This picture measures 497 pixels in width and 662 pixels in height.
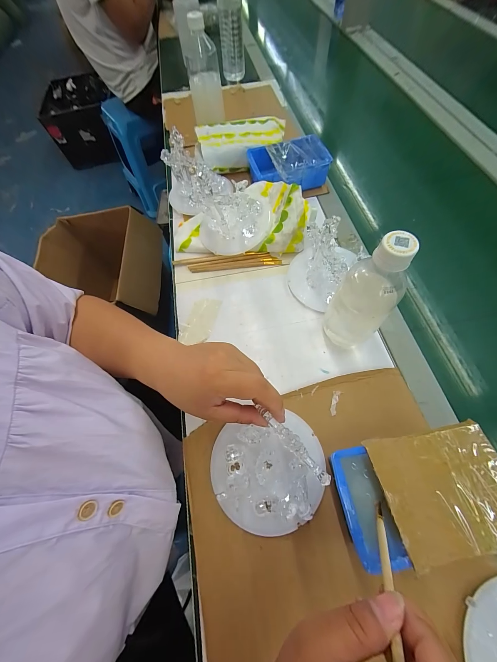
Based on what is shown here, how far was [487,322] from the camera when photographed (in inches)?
26.41

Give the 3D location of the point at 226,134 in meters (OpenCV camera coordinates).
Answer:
(-0.046, -0.410, 0.521)

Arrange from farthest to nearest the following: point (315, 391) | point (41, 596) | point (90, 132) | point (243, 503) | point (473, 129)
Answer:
point (90, 132) > point (473, 129) > point (315, 391) > point (243, 503) > point (41, 596)

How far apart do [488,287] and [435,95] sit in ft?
1.595

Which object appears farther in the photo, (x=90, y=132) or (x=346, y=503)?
(x=90, y=132)

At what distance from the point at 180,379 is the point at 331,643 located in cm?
18.5

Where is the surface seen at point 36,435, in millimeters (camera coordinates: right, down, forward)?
(-151, 74, 177)

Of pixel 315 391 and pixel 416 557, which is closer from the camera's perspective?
pixel 416 557

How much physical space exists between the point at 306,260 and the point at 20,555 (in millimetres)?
441

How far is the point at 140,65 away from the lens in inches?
43.17

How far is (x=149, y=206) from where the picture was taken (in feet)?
5.400

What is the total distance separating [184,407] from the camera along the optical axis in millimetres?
232

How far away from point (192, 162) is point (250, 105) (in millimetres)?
485

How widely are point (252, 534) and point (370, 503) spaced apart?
128 millimetres

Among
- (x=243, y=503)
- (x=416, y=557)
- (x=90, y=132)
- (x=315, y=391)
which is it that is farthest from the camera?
(x=90, y=132)

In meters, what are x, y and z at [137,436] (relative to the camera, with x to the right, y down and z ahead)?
(-0.106, 0.102, 0.239)

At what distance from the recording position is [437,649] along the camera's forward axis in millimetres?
120

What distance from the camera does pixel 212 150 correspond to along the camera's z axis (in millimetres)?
502

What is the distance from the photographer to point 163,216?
120.3 centimetres

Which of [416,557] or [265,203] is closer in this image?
[416,557]

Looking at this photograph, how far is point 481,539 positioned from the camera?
0.210 metres

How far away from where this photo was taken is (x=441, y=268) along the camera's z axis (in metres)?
0.662

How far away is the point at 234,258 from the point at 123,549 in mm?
393
